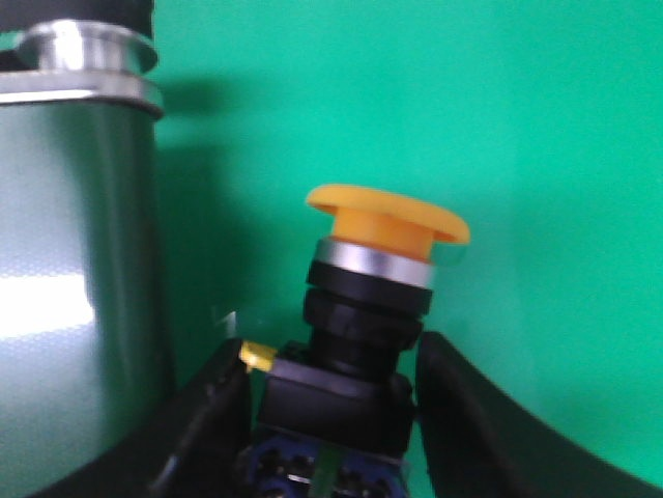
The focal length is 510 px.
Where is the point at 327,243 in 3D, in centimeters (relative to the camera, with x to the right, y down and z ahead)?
(0.0, 0.1, 11.2)

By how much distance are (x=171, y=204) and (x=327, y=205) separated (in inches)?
2.57

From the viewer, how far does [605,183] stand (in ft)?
0.630

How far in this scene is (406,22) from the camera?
0.184 metres

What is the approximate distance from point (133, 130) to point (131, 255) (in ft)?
0.084

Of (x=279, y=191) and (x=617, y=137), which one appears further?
(x=617, y=137)

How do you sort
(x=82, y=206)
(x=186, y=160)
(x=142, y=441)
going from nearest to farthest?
(x=142, y=441), (x=82, y=206), (x=186, y=160)

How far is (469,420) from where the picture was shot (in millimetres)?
82

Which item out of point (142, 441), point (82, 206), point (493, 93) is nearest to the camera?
point (142, 441)

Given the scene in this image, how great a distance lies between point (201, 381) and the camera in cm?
9.4

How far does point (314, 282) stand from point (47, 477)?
0.198ft

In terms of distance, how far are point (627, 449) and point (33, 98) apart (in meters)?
0.209

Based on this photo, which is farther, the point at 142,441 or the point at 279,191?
the point at 279,191

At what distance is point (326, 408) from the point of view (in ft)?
0.326

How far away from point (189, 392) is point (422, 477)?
0.043 metres

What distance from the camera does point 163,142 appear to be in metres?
0.166

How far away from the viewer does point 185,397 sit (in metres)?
0.088

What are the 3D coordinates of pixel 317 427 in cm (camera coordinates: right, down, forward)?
(-0.2, 3.7, 9.9)

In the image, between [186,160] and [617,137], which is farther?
[617,137]

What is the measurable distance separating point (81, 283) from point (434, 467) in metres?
0.069

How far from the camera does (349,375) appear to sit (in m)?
0.103

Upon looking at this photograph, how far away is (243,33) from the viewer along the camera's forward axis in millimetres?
173

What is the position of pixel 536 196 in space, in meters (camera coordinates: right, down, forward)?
(0.076, -0.015, 0.187)
